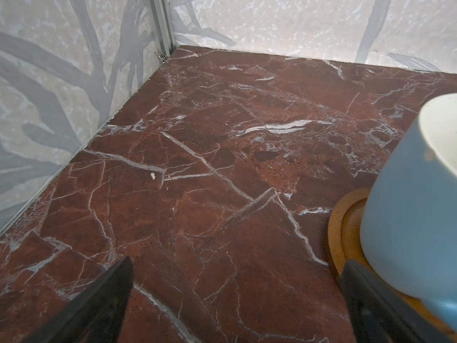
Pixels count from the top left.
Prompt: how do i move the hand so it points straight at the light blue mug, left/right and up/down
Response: It needs 87 millimetres right and 28 millimetres up.

